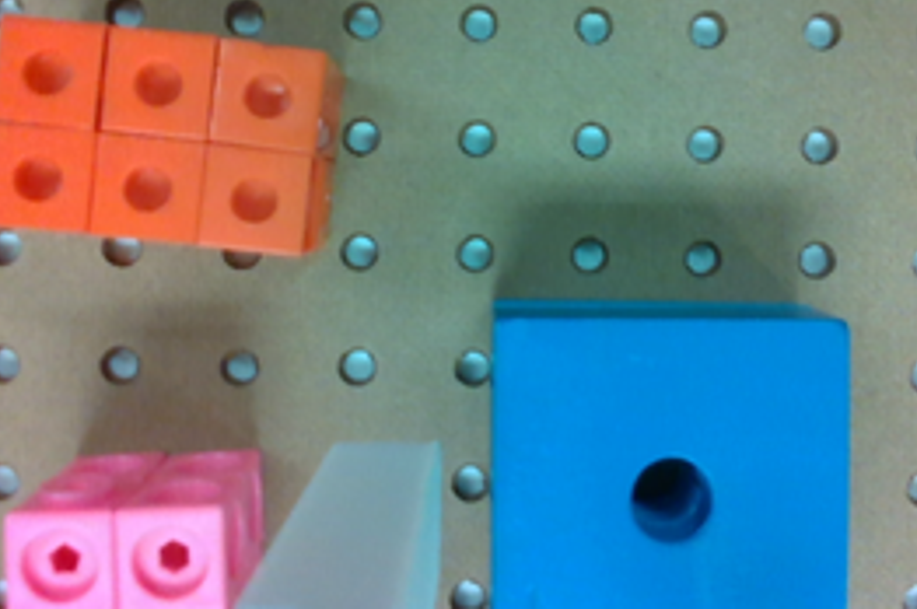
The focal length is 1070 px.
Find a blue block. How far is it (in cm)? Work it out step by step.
Location: (670, 456)
Endpoints: (495, 455), (848, 455)
Span in the image = 848 - 495 = 353 px
Physical span ~ 6.9 cm
Depth = focal length * physical span / span in the image = 1070 * 6.9 / 353 = 20.9 cm
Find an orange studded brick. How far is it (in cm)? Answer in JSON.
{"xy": [155, 127], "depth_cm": 19.4}
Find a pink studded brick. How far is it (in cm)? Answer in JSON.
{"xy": [131, 537], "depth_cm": 19.6}
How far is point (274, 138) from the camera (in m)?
0.195
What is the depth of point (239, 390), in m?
0.234
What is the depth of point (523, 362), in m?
0.206
